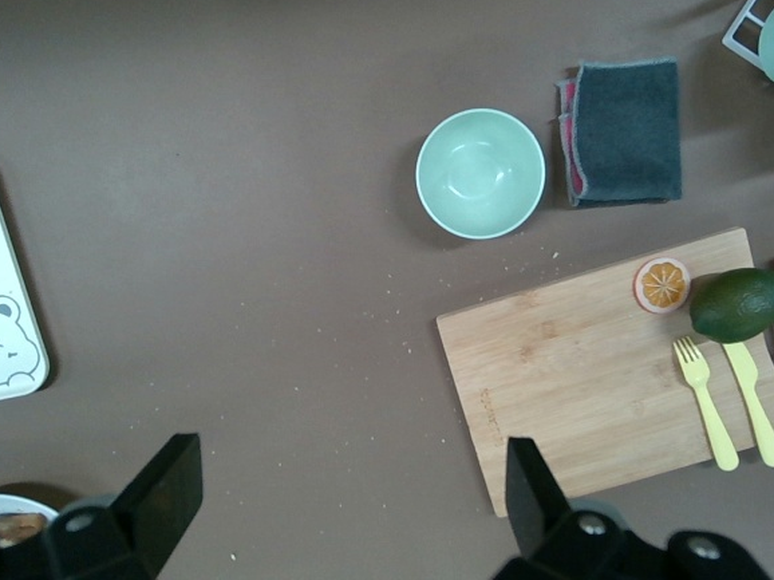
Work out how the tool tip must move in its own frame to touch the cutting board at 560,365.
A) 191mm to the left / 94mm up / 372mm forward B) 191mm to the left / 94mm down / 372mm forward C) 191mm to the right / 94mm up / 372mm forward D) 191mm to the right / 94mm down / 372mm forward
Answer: D
